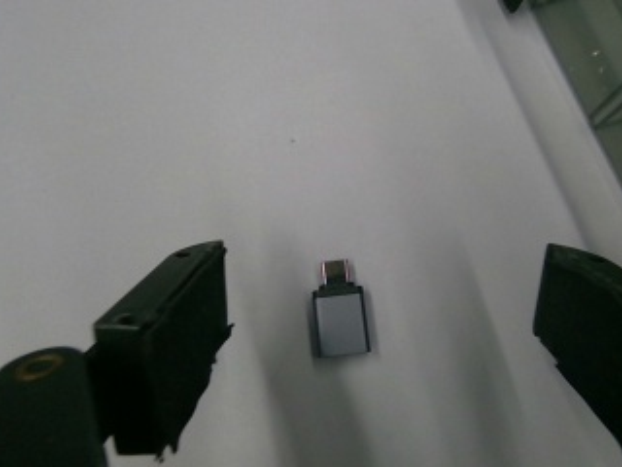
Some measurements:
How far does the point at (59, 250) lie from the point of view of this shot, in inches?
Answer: 5
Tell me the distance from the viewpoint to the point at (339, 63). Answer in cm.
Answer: 14
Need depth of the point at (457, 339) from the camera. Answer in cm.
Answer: 12
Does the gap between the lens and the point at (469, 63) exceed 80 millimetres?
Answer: yes
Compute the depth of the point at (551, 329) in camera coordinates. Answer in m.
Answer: 0.09
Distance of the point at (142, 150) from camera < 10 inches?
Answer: yes
